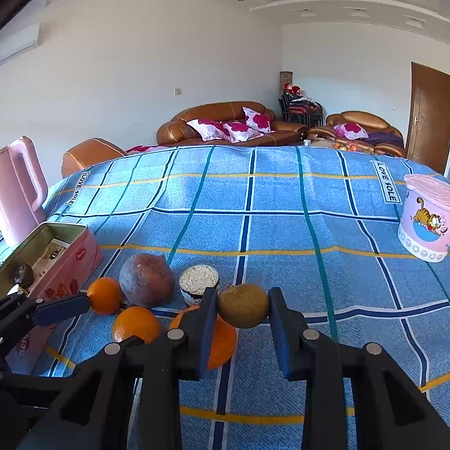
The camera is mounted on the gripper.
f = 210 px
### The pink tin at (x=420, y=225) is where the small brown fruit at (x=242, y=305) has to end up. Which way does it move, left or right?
Right.

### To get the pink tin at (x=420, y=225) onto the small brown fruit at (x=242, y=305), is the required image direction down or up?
Down.

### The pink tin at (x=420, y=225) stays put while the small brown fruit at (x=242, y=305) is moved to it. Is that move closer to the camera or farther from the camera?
Farther.

